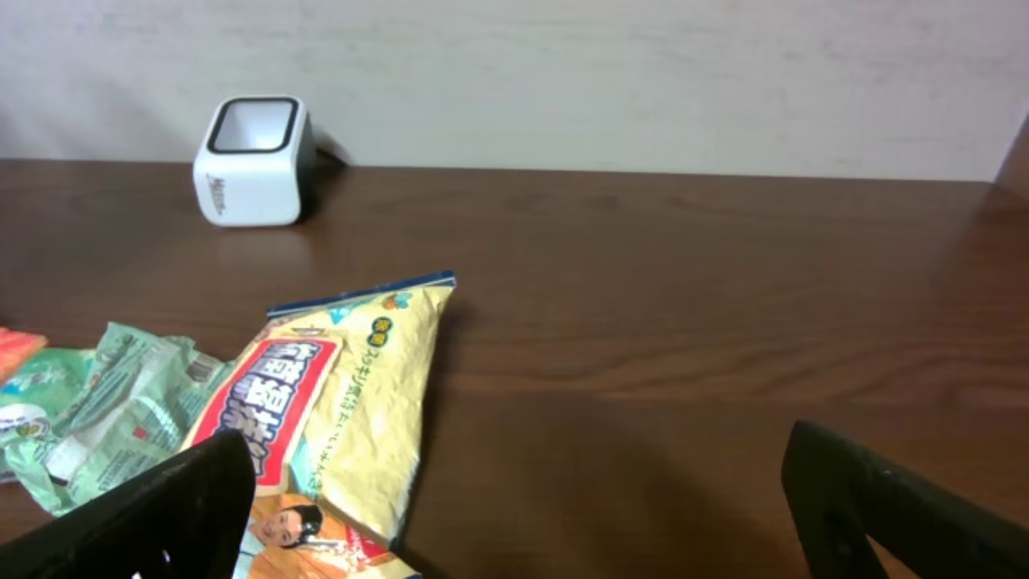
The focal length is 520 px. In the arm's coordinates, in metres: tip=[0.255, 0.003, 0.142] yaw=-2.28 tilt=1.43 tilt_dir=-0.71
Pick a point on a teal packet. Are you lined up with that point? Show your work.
Teal packet: pixel (151, 378)
Going straight down, the gripper lands: below the image
Error right in the image: about -0.185 m
Error up in the image: about 0.136 m
Image right, in the arm's axes = (cos(yaw), sin(yaw)) = (cos(-2.28), sin(-2.28)) = (-0.651, -0.759)
Image up, in the arm's axes = (-sin(yaw), cos(yaw)) = (0.759, -0.651)
Move = error right * image right + error up * image up = -0.185 * (-0.651, -0.759) + 0.136 * (0.759, -0.651) = (0.224, 0.052) m
Target = tip + move = (0.255, 0.003) + (0.224, 0.052) = (0.479, 0.055) m
Length of the move = sqrt(0.224^2 + 0.052^2) = 0.230 m
Lined up (within 0.02 m)? 0.230 >= 0.02, so no
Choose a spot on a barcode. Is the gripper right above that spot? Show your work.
Barcode: pixel (201, 369)
Going straight down, the gripper lands: below the image
Error right in the image: about -0.175 m
Error up in the image: about 0.159 m
Image right, in the arm's axes = (cos(yaw), sin(yaw)) = (cos(-2.28), sin(-2.28)) = (-0.651, -0.759)
Image up, in the arm's axes = (-sin(yaw), cos(yaw)) = (0.759, -0.651)
Move = error right * image right + error up * image up = -0.175 * (-0.651, -0.759) + 0.159 * (0.759, -0.651) = (0.235, 0.029) m
Target = tip + move = (0.255, 0.003) + (0.235, 0.029) = (0.490, 0.032) m
Length of the move = sqrt(0.235^2 + 0.029^2) = 0.237 m
Lined up (within 0.02 m)? 0.237 >= 0.02, so no
